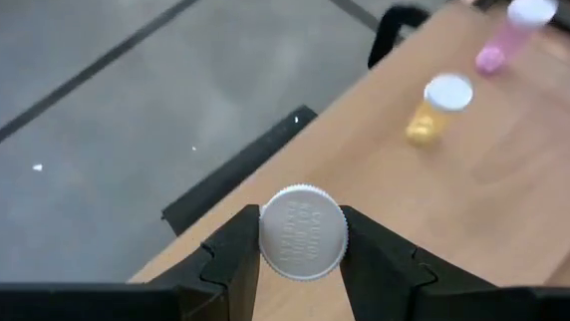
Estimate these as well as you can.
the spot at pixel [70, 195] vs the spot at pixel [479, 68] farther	the spot at pixel [70, 195]
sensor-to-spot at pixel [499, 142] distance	25.7 centimetres
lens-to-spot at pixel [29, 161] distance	141.3 centimetres
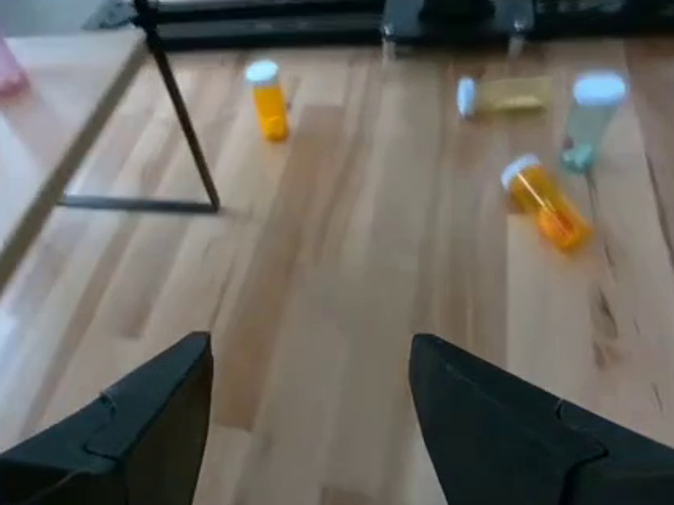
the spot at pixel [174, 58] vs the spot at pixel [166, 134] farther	the spot at pixel [174, 58]
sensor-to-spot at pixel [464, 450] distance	8.6 centimetres
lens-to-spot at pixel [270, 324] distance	32.1 centimetres
